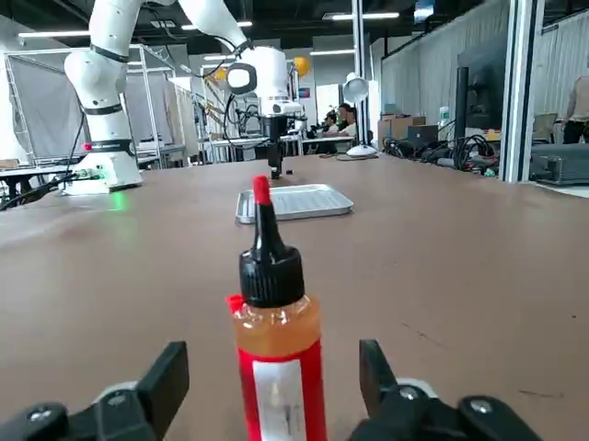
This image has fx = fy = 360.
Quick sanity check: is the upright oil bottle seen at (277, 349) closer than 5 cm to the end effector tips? yes
